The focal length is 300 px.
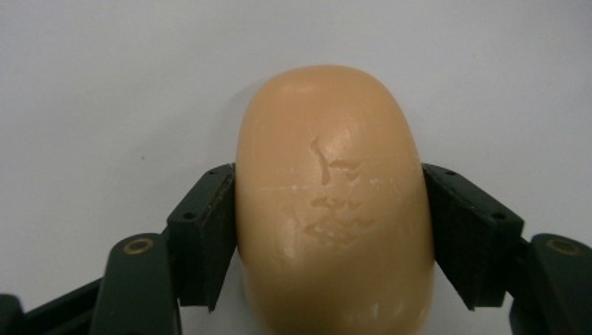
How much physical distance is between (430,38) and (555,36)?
0.06 metres

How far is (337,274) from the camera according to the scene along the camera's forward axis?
0.229 ft

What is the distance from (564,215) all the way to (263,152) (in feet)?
0.37

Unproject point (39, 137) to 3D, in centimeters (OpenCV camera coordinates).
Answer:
(-9.9, -1.2, 11.6)

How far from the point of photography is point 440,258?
0.271ft

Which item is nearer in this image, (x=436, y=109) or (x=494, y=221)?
(x=494, y=221)

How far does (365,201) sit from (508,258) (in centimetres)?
3.3

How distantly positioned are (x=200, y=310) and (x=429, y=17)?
0.15m

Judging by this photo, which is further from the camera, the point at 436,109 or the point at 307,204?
the point at 436,109

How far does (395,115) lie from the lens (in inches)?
3.45

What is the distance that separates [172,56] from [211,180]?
0.237ft

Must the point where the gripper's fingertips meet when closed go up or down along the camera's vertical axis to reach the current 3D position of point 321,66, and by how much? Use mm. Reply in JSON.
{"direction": "up", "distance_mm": 39}

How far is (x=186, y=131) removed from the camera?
0.12 metres

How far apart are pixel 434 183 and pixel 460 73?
0.07 meters

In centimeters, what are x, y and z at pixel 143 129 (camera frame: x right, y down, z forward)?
(-6.0, -1.5, 11.7)

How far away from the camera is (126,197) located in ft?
0.36

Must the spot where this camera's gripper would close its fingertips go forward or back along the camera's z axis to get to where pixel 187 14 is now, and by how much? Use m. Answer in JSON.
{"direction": "forward", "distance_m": 0.019}

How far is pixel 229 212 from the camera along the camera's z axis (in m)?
0.08

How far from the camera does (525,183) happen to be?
114mm

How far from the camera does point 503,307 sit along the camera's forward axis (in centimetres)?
9.0

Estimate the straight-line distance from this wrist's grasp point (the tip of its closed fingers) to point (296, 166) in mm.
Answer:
38

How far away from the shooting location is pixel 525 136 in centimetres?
11.9

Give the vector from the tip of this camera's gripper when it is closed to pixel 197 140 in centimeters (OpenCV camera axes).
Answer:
(-4.7, -1.8, 0.3)

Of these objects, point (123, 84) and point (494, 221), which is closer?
point (494, 221)

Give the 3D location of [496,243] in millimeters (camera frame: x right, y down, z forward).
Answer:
(43, 16, 65)
